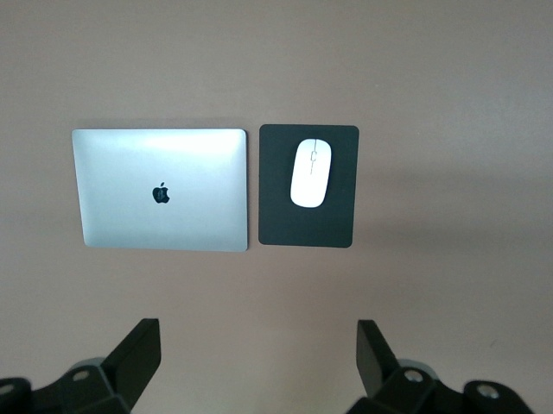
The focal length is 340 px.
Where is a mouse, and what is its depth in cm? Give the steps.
Pixel: (314, 154)
Edge pixels: (305, 207), (316, 139)
Size in pixels = √((316 − 305)² + (207 − 139)²) = 69 px
Physical size ≈ 11.3 cm
Distance from the camera = focal length × physical size / size in pixels = 340 × 11.3 / 69 = 55.7 cm
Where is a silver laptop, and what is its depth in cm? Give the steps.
Pixel: (160, 189)
Edge pixels: (78, 190), (246, 190)
Size in pixels = 246 − 78 = 168 px
Physical size ≈ 30.5 cm
Distance from the camera = focal length × physical size / size in pixels = 340 × 30.5 / 168 = 61.7 cm
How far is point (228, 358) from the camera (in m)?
0.646
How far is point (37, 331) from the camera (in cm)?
66.2
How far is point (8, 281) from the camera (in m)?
0.644
